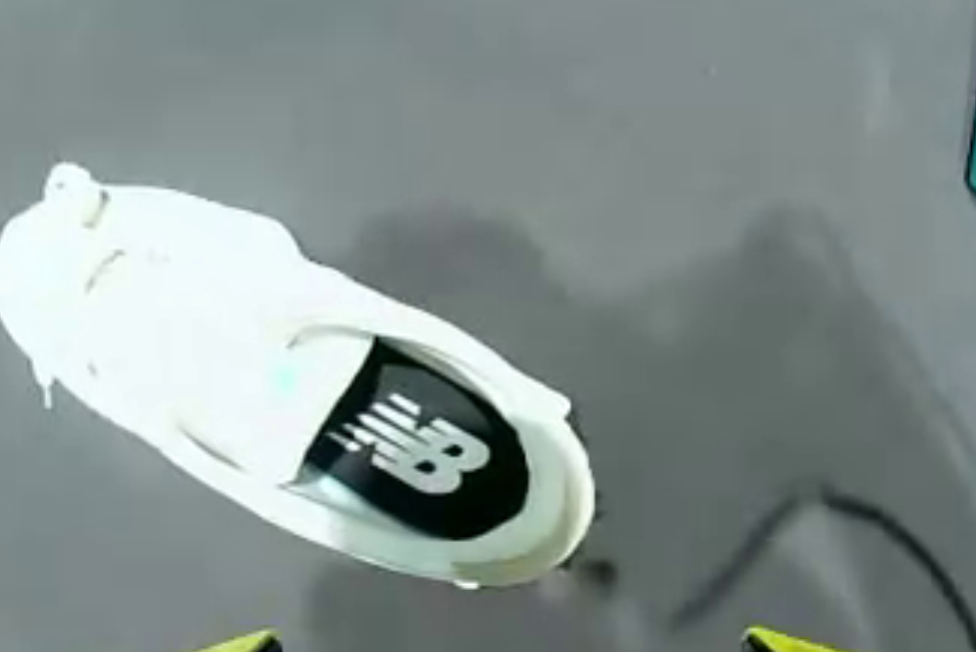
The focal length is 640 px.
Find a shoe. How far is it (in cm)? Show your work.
Location: (322, 401)
Endpoints: (231, 498), (348, 281)
Size in the image = sqrt((348 - 231)^2 + (498 - 281)^2) = 247 px
Physical size ≈ 7.9 cm
Distance from the camera = focal length * physical size / size in the image = 640 * 7.9 / 247 = 20.5 cm
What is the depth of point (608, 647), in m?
0.285
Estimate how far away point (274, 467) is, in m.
0.186
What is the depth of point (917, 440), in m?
0.298
